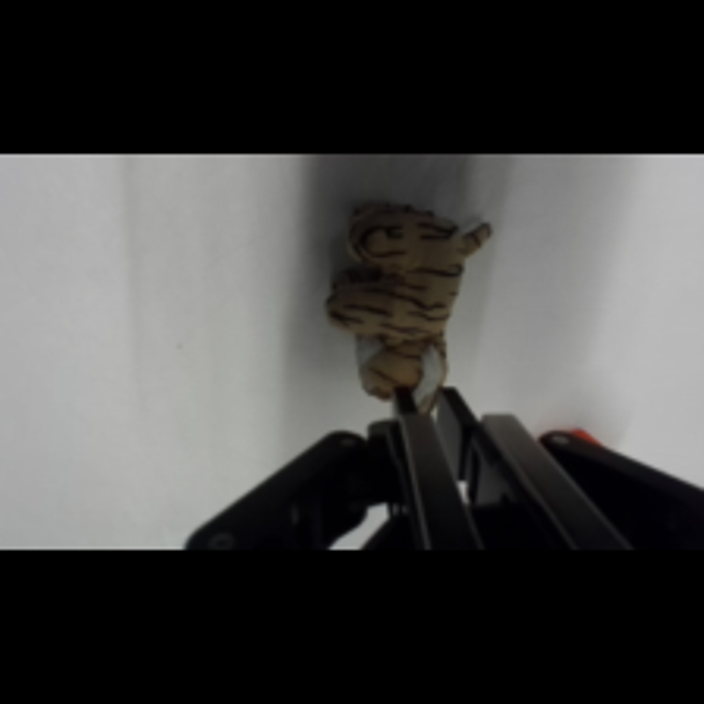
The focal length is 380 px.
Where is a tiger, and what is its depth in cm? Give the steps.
Pixel: (400, 290)
Endpoints: (371, 391), (426, 211)
Size in pixels = √((426 - 371)² + (391 - 211)²) = 188 px
True size ≈ 11.2 cm
Distance = focal length × true size / size in pixels = 380 × 11.2 / 188 = 22.6 cm
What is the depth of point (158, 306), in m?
0.278
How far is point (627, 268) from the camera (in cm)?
29.1
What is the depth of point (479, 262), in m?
0.283
